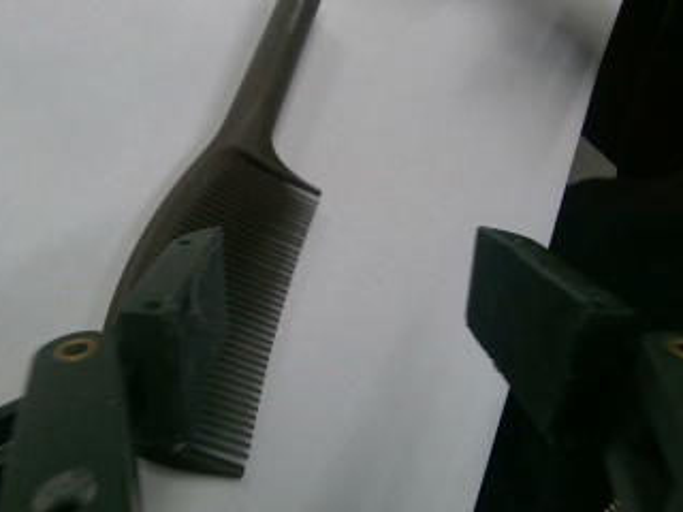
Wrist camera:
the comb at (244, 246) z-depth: 16 cm
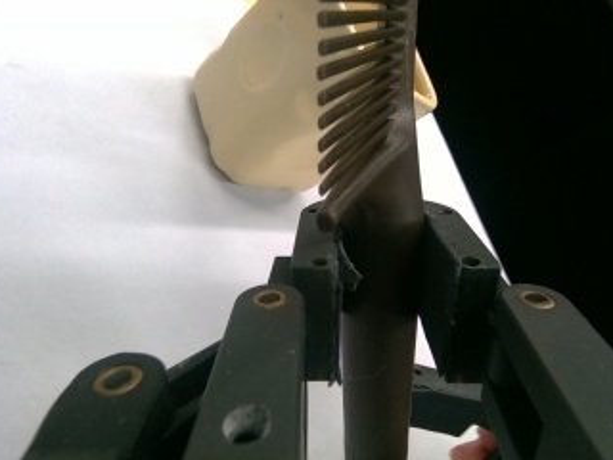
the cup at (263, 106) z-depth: 21 cm
